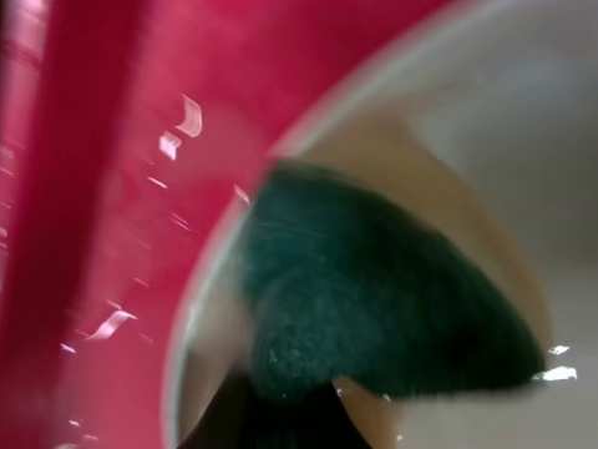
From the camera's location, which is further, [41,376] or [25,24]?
[41,376]

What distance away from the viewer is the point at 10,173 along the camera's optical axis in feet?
0.27

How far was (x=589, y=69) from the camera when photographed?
0.08m

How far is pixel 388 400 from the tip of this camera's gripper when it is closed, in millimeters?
31

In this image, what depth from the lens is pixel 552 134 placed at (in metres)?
0.09

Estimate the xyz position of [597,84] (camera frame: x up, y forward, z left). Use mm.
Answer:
(28, 82, -59)

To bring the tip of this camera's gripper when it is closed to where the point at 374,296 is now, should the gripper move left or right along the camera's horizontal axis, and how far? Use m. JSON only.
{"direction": "right", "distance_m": 0.023}

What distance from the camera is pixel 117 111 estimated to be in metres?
0.08

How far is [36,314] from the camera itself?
92 mm

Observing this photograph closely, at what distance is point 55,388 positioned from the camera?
0.324 ft

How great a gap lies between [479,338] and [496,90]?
2.30 inches

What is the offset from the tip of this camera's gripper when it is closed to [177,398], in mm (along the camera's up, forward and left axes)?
(-10, 6, 25)

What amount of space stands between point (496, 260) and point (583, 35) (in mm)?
49

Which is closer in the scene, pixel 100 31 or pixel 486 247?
pixel 100 31

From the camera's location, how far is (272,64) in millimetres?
78

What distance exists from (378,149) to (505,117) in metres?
0.03

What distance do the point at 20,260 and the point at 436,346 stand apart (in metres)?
0.10

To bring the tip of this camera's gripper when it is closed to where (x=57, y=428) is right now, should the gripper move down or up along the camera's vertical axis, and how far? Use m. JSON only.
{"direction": "down", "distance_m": 0.020}

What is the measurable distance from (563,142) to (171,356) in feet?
0.33

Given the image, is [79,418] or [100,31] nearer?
[100,31]

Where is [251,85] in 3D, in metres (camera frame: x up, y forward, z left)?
(0.027, 0.079, 0.009)

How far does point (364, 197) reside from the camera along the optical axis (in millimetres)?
89

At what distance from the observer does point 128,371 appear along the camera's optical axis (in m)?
0.10

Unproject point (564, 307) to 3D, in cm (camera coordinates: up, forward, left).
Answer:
(-2.1, 10.4, -6.7)

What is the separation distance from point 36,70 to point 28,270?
43mm
